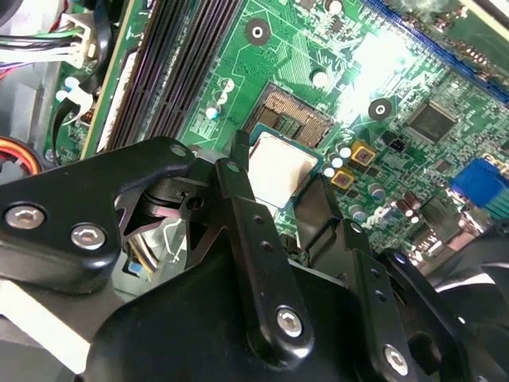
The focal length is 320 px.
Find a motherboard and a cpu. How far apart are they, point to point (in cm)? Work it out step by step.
Motherboard: at (318, 48), depth ≈ 15.2 cm
Cpu: at (280, 169), depth ≈ 15.1 cm
Offset across the image ≈ 6.2 cm
Depth offset = 15.2 − 15.1 = 0.1 cm
Straight-line distance = √(offset across the image² + depth offset²) = √(6.2² + 0.1²) = 6.2 cm
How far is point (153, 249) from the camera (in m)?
0.224
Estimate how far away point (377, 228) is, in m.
0.212
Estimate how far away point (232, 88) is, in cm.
16.4
